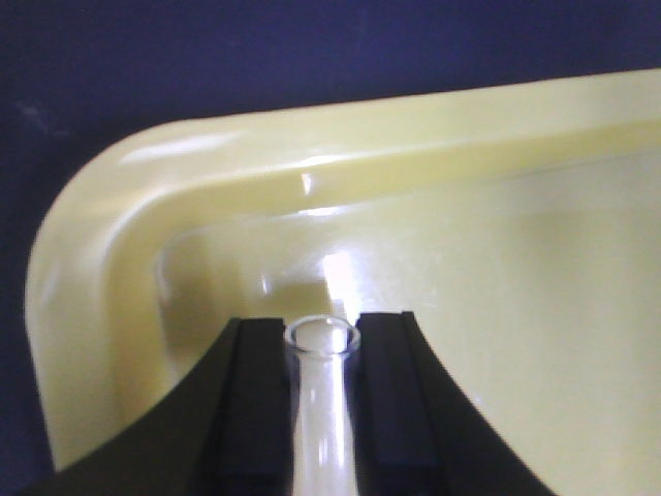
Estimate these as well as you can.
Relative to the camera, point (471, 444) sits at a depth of 0.073 meters.
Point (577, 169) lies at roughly 0.184 meters from the camera.
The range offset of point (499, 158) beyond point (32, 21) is 0.025 meters.
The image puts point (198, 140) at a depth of 0.116 meters.
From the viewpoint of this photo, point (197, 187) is 0.119 meters away.
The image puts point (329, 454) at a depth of 0.148 meters.
